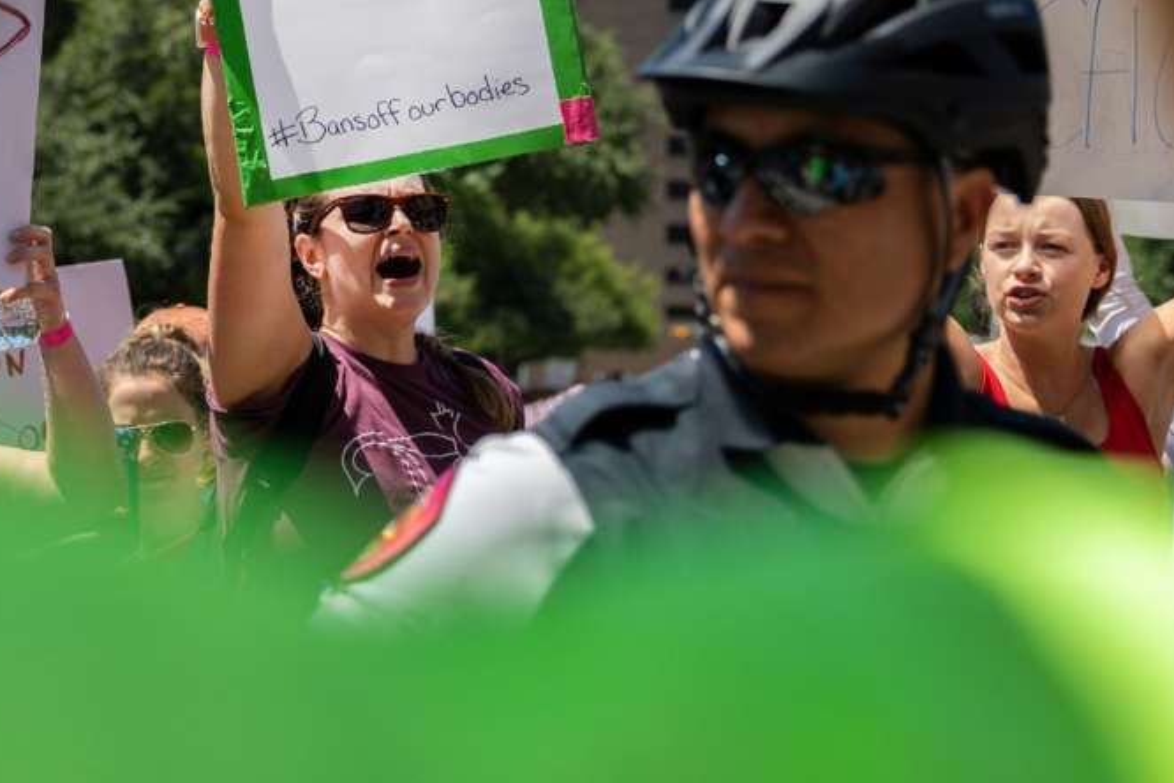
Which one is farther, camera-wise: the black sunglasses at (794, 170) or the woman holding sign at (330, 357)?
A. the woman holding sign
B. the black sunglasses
A
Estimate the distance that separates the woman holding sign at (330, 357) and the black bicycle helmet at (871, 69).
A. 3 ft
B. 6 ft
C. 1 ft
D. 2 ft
B
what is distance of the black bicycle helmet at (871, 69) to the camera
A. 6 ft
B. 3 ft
A
